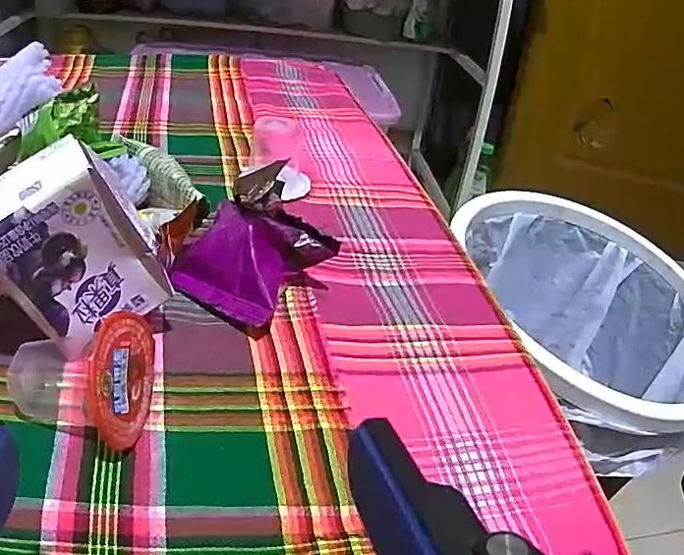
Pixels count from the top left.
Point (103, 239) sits 0.203 metres from the camera.
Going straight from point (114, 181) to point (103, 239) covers 0.021 metres.
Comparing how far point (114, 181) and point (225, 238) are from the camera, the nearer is point (114, 181).
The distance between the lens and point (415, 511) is 0.090 metres.
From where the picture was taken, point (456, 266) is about 0.335 metres away.
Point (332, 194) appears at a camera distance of 0.378 metres.
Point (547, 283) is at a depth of 0.520 metres.
